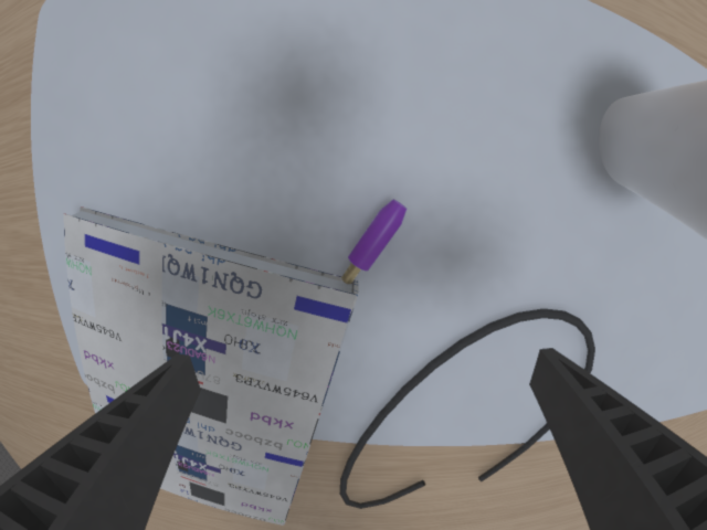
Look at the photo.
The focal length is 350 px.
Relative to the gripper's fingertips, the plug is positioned 0.5 centimeters right, 2.0 centimeters up and 6.5 centimeters forward.
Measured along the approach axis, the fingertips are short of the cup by 2.4 centimeters.
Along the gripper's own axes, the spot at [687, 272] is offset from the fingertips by 22.1 centimeters right, 0.1 centimeters up and 7.5 centimeters forward.
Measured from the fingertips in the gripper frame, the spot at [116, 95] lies 12.4 centimeters left, 9.4 centimeters up and 7.8 centimeters forward.
